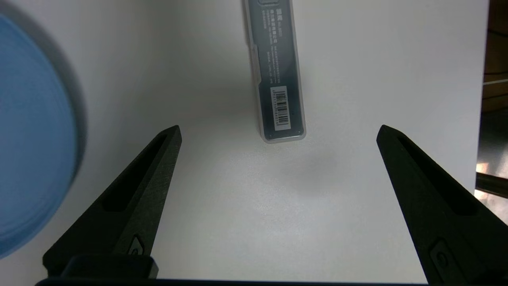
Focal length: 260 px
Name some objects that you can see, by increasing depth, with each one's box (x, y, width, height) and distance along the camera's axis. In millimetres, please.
blue round plate: [0, 14, 78, 244], 201 mm
gray rectangular plastic case: [245, 0, 61, 143], 204 mm

